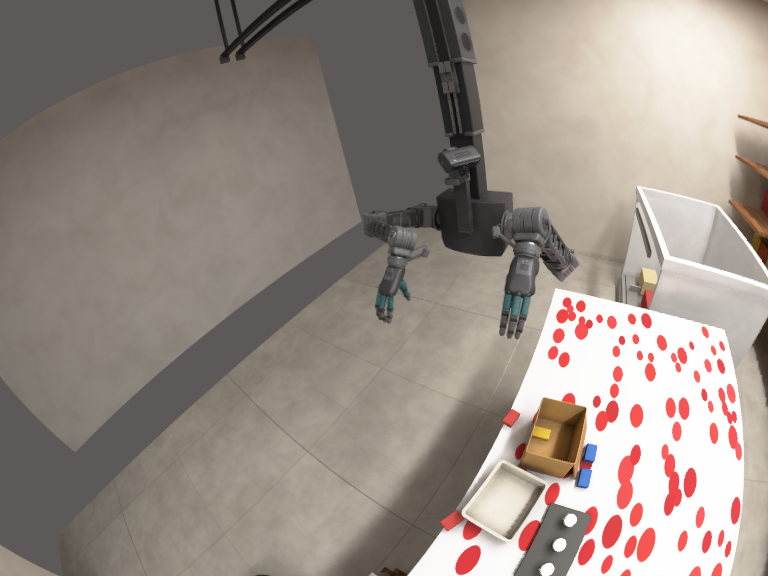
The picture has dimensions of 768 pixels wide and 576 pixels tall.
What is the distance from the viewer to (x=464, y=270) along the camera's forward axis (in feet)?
9.403

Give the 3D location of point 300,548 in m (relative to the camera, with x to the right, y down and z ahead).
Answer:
(-0.440, 1.373, 1.074)

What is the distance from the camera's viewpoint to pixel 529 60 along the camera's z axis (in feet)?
6.073

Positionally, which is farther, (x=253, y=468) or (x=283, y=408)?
(x=283, y=408)

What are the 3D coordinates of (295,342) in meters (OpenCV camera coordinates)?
(-0.788, 0.485, 2.505)

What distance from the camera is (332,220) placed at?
412.7 centimetres

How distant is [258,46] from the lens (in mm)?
2460

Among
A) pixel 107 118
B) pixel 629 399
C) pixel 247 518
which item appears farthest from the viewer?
pixel 107 118

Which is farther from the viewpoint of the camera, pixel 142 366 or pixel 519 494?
pixel 142 366

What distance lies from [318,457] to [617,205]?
324.6cm

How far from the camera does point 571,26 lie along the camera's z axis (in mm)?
1405

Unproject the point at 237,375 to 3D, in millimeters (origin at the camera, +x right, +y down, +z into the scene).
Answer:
(-1285, 767, 2281)

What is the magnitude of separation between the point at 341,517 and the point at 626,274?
2833 mm

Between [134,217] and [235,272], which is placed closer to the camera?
[134,217]

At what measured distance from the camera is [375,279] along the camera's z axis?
308.0 centimetres

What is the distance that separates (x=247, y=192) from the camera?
9.848 ft

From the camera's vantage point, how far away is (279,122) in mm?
3057

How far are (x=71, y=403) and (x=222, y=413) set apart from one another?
197.2cm

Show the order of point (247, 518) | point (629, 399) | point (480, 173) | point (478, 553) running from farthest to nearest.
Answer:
point (247, 518), point (480, 173), point (629, 399), point (478, 553)

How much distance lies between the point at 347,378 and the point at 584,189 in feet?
8.944

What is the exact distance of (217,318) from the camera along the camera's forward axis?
9.900 feet

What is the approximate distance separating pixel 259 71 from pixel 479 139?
311.7 centimetres

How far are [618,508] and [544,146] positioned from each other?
2821mm
